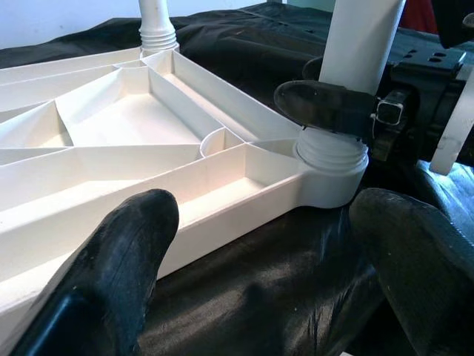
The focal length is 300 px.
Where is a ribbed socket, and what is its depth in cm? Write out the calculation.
Position in the image: (329, 164)
Edge pixels: (295, 145), (367, 160)
Size in pixels = √((367 - 295)² + (160 - 145)²) = 74 px
True size ≈ 4.7 cm
Depth = focal length · true size / size in pixels = 300 · 4.7 / 74 = 19.1 cm
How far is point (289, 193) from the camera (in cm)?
18.6
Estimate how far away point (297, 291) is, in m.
0.155
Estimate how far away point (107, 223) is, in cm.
7.2
